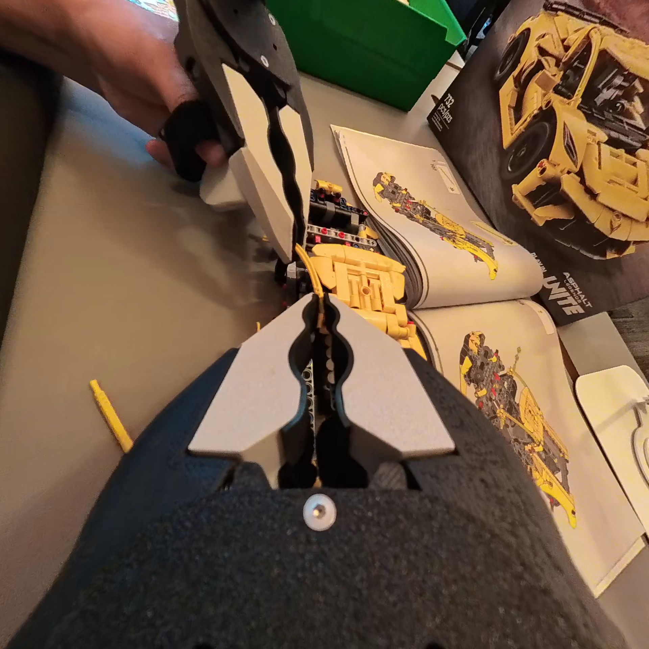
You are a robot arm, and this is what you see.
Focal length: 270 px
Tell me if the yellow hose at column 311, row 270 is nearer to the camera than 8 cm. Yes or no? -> no
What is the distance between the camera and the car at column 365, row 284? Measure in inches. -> Its depth is about 6.8 in.
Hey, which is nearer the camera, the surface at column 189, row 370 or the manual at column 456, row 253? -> That would be the surface at column 189, row 370.
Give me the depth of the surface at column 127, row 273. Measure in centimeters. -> Approximately 18.5 cm.
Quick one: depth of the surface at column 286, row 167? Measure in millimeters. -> I'd estimate 177 mm.
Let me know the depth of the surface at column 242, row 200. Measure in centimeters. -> Maybe 16.4 cm.
